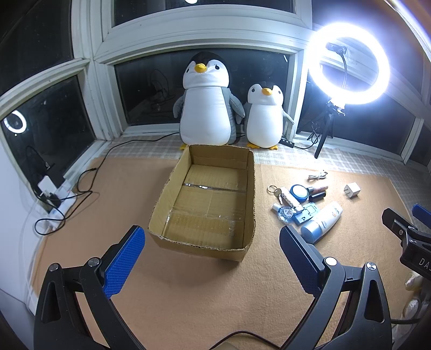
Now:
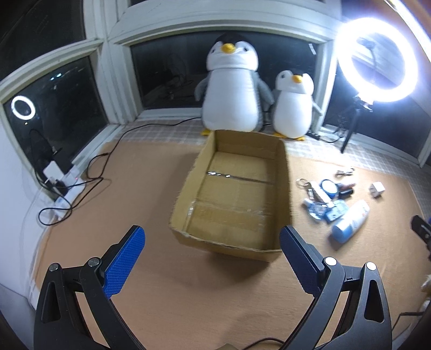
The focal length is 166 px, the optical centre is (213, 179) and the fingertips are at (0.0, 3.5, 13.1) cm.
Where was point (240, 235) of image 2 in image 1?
[211, 238]
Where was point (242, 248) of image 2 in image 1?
[213, 249]
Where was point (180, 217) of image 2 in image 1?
[158, 224]
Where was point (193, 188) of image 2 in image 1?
[170, 198]
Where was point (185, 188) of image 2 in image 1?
[161, 198]
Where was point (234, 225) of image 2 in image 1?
[206, 230]
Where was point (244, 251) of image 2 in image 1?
[215, 251]
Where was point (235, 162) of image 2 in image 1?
[209, 173]
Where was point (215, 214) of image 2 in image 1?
[189, 220]
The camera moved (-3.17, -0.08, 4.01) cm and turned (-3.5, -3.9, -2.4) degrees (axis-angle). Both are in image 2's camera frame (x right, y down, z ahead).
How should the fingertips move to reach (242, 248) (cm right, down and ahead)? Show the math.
Same point in image 1: (213, 249)
Lens distortion: too large to triangulate
Estimated depth ≈ 19.1 cm
Right of the camera ≈ 3.5 cm
Down from the camera ≈ 8.6 cm
From the fingertips = (right, down, depth) - fingertips = (3.5, 8.6, 19.1) - (0.0, 3.5, 13.1) = (3.5, 5.1, 6.0) cm
Between the fingers? no
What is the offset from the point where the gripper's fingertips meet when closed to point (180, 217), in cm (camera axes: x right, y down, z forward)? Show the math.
Same point in image 1: (158, 224)
Lens distortion: too large to triangulate
Estimated depth ≈ 25.7 cm
Right of the camera ≈ -5.3 cm
Down from the camera ≈ 6.1 cm
From the fingertips = (right, down, depth) - fingertips = (-5.3, 6.1, 25.7) - (0.0, 3.5, 13.1) = (-5.3, 2.6, 12.6) cm
Between the fingers? no
